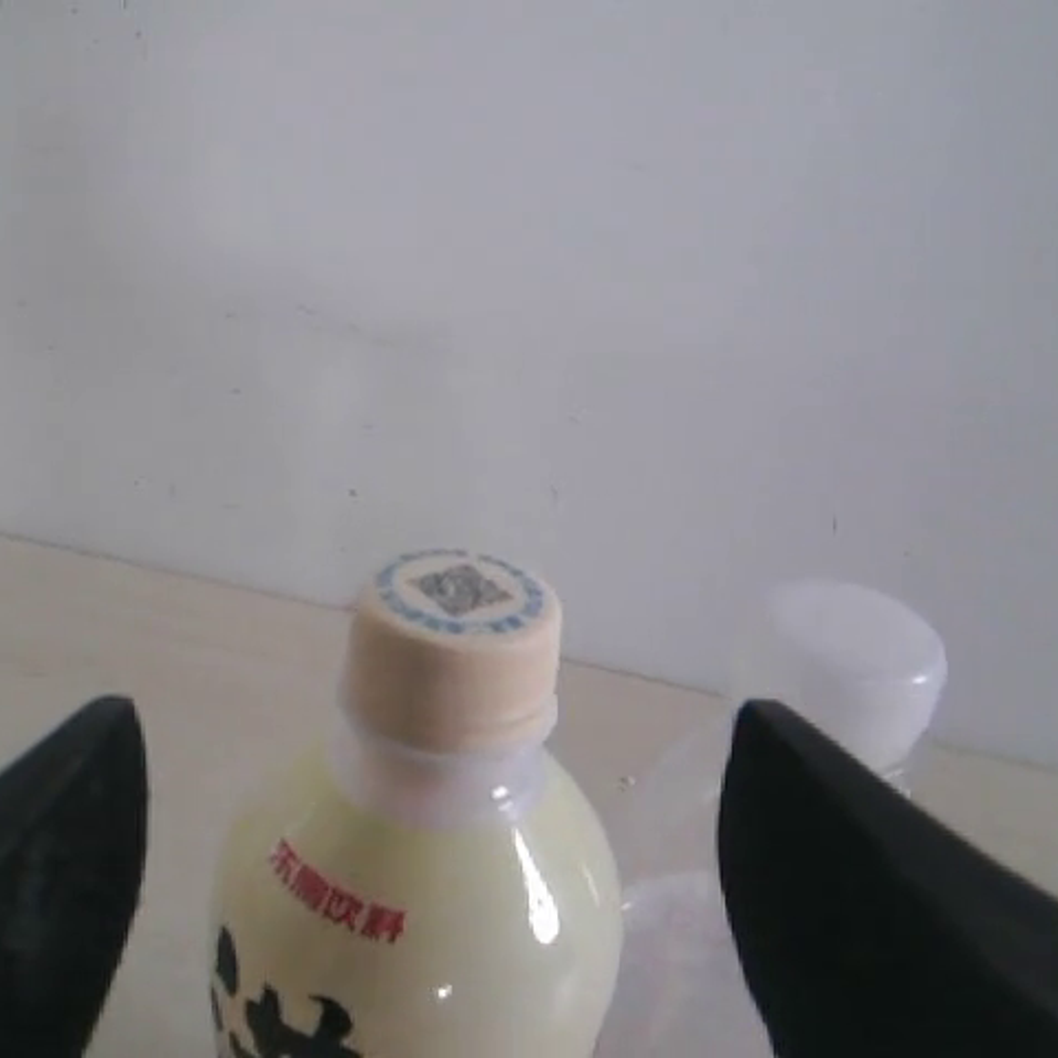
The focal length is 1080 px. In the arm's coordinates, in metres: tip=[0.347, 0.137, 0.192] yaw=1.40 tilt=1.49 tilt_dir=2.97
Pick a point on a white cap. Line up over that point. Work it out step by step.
White cap: at (832, 649)
Spot straight below the gripper: below the picture
Error right in the picture ≈ 0.201 m
Error up in the picture ≈ 0.336 m
Picture right, in the arm's axes = (cos(yaw), sin(yaw)) = (cos(1.40), sin(1.40)) = (0.170, 0.985)
Picture up, in the arm's axes = (-sin(yaw), cos(yaw)) = (-0.985, 0.170)
Move = error right × picture right + error up × picture up = 0.201 × (0.170, 0.985) + 0.336 × (-0.985, 0.170) = (-0.297, 0.255) m
New position = tip + move = (0.347, 0.137) + (-0.297, 0.255) = (0.050, 0.392) m
Length of the move = √((-0.297)² + 0.255²) = 0.391 m
Lined up before the move (within 0.02 m)? 0.391 ≥ 0.02, so no
